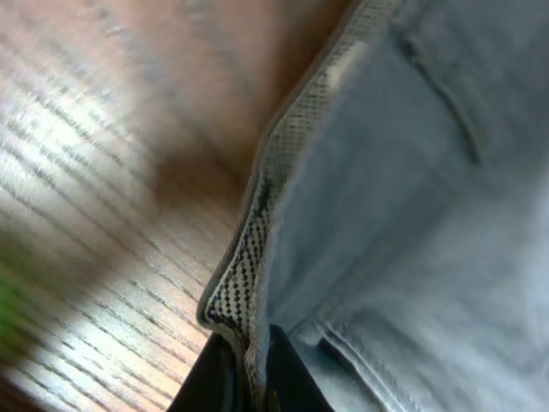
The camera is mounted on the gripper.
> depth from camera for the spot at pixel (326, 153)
0.124 meters
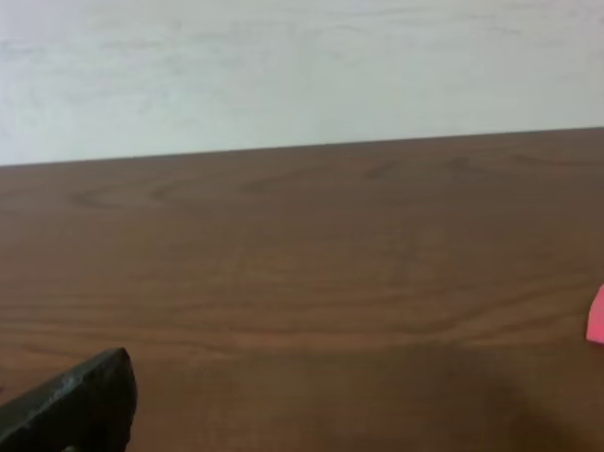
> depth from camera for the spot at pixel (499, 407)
0.268 meters
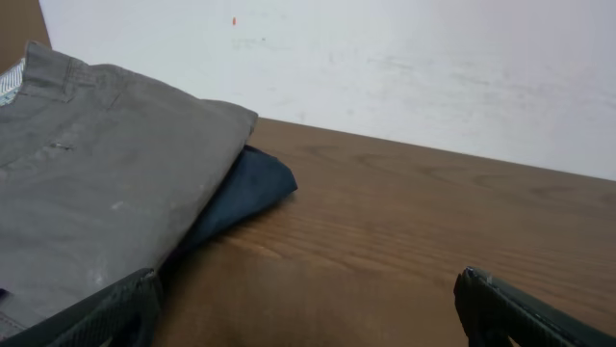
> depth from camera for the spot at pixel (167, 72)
0.592 meters
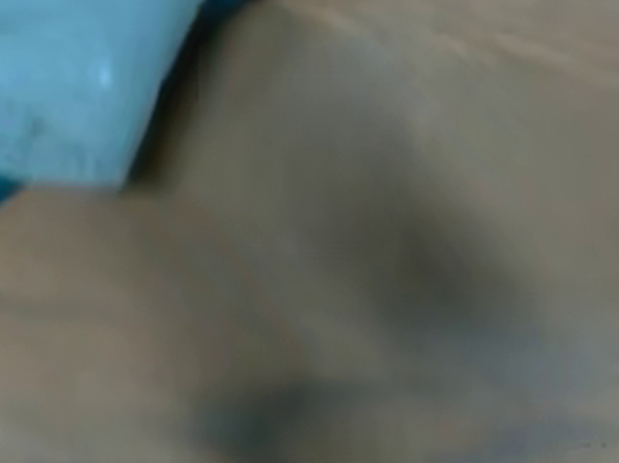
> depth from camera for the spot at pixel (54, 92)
0.303 meters
